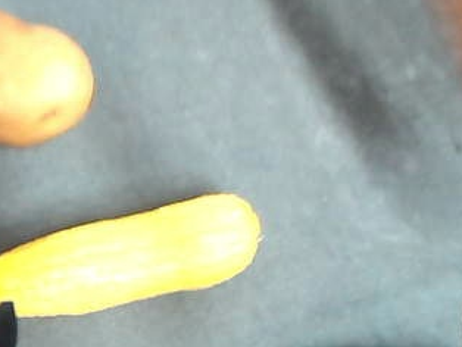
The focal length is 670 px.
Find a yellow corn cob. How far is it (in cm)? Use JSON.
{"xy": [194, 243], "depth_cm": 31.0}
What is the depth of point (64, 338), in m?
0.31
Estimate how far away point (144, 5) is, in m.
0.41
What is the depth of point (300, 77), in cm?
43.1
